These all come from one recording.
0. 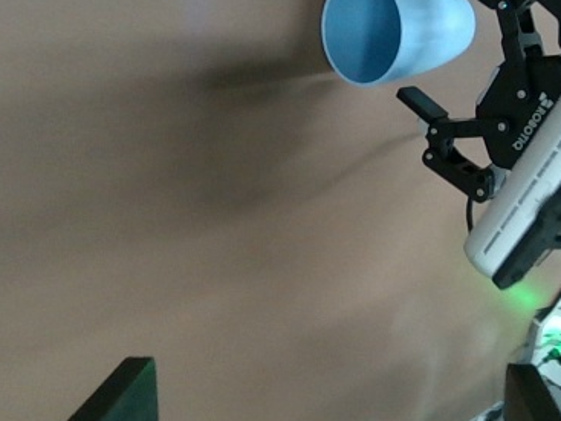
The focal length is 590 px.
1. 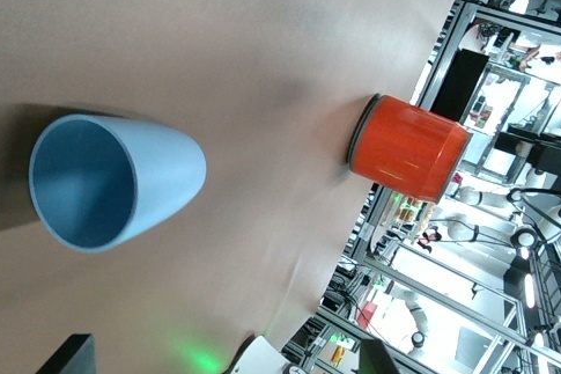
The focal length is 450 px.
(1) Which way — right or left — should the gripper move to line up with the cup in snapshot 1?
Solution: Left
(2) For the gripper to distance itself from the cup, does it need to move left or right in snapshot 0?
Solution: Left
